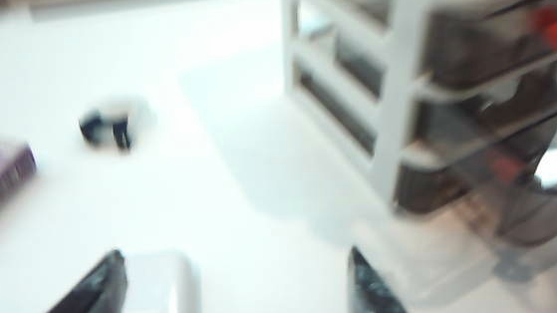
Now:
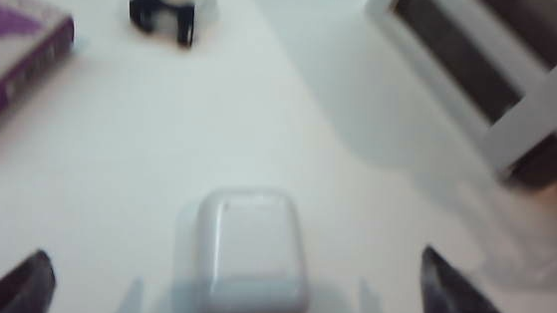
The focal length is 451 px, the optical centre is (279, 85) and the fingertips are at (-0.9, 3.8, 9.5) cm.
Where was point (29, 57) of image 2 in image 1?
out of view
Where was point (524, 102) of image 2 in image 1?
[378, 137]
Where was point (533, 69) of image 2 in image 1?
[373, 108]
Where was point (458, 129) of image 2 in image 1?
[357, 174]
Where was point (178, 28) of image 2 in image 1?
[116, 137]
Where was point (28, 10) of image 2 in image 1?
out of view
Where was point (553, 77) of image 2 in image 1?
[382, 111]
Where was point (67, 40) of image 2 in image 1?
[29, 163]
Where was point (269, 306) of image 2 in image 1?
out of view
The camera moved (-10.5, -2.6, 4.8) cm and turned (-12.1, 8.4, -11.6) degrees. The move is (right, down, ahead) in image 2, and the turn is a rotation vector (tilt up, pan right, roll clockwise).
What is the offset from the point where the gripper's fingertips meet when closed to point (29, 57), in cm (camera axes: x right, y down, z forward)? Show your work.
Same point in image 1: out of view, so can't triangulate
Estimated depth ≈ 20.4 cm
Right of the camera = (x - centre x) · depth / focal length = (29 - 279) · 20.4 / 451 = -11.3 cm
Down from the camera = (y - centre y) · depth / focal length = (57 - 85) · 20.4 / 451 = -1.3 cm
From the fingertips = (right, down, depth) - fingertips = (-11.3, -1.3, 20.4) - (-0.9, 3.8, 9.5) = (-10.4, -5.1, 10.9) cm
Between the fingers? no
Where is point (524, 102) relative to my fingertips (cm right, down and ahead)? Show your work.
Same point in image 1: (378, 137)
Lens distortion: small
Without the rotation = (378, 137) rotated by (12.1, -8.4, 11.6) degrees = (308, 54)
Parallax in x = 308 - 524 = -216 px
Pixels from centre = 308 - 279 = 29 px
Depth = (focal length · move right - pixels from centre · move ahead) / parallax = (451 · (-10.5) - 29 · 4.8) / (-216) = (-4735.5 - 139.2) / (-216) = -4874.7 / (-216) = 22.6 cm
Right of the camera = (x - centre x) · depth / focal length = (524 - 279) · 22.6 / 451 = 12.3 cm
Down from the camera = (y - centre y) · depth / focal length = (102 - 85) · 22.6 / 451 = 0.9 cm
From the fingertips = (right, down, depth) - fingertips = (12.3, 0.9, 22.6) - (-0.9, 3.8, 9.5) = (13.2, -2.9, 13.1) cm
Between the fingers? no
